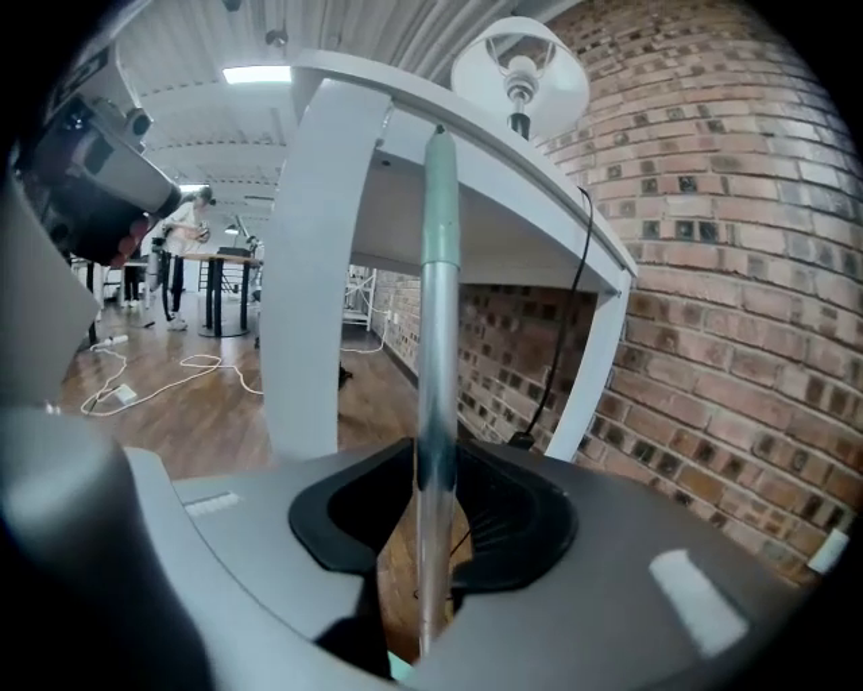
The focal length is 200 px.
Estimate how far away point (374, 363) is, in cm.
164.8
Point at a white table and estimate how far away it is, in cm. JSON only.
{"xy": [320, 271], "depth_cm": 10.6}
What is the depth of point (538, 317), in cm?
58.3
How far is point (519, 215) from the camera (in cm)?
15.9
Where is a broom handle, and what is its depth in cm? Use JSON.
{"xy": [434, 312], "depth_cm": 9.4}
